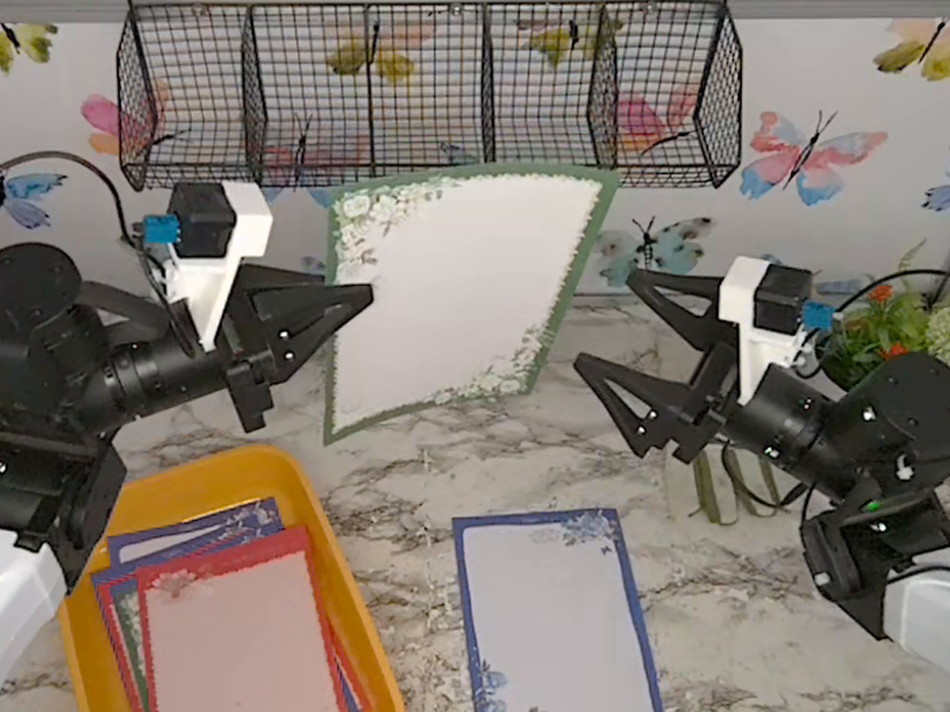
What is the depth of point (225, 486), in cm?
101.6
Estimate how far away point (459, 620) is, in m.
0.968
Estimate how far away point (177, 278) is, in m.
0.552
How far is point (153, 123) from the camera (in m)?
1.033
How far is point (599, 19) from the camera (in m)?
0.947
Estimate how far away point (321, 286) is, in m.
0.608
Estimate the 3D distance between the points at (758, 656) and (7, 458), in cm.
70.7
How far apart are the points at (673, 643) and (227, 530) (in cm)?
44.3
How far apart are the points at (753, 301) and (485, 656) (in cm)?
47.0
